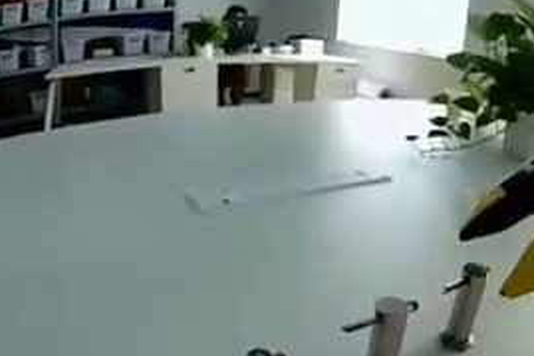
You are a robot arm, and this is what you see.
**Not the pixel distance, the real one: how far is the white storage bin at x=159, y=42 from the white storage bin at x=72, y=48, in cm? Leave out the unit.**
108.1

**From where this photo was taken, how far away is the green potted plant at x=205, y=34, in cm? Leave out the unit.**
293.9

